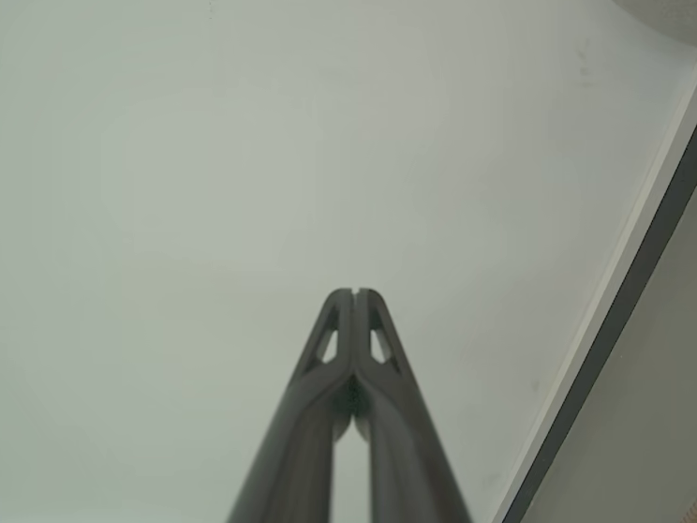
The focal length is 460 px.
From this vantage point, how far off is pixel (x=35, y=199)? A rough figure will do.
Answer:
21in.
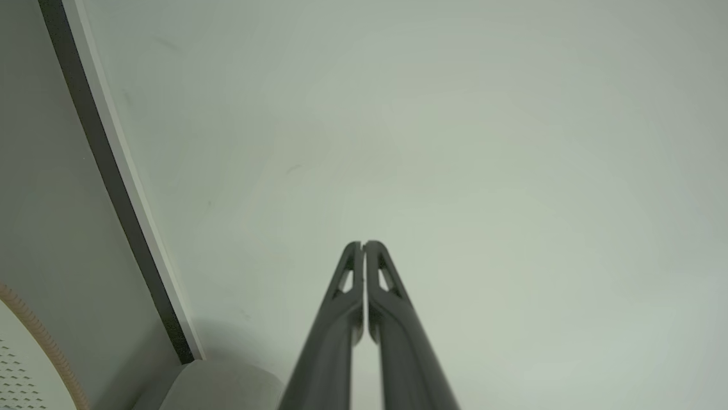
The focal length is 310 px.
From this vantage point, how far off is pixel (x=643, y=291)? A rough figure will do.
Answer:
27in.
